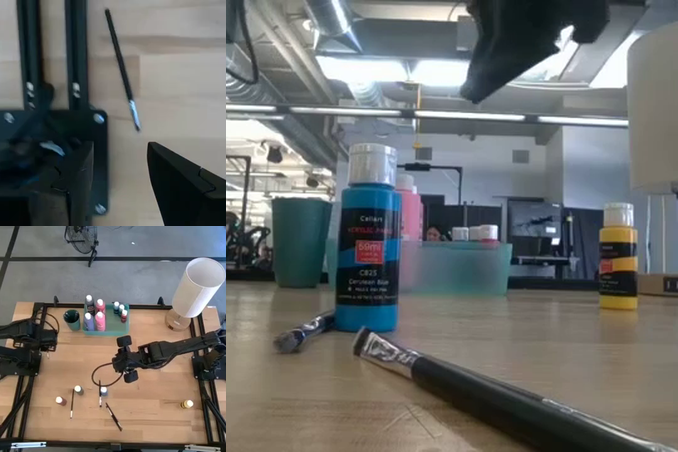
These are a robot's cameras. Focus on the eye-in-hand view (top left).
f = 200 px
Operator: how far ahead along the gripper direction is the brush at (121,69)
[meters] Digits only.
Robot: 0.138
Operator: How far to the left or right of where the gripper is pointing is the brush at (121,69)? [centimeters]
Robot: 1.2 right
